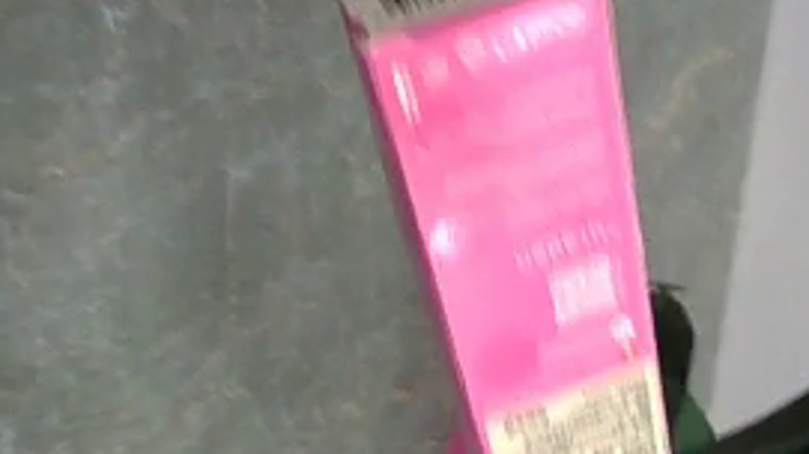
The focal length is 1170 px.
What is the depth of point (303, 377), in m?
0.38
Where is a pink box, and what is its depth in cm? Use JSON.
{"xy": [476, 28], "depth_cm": 17.1}
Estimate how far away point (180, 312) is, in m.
0.32
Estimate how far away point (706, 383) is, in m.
0.85
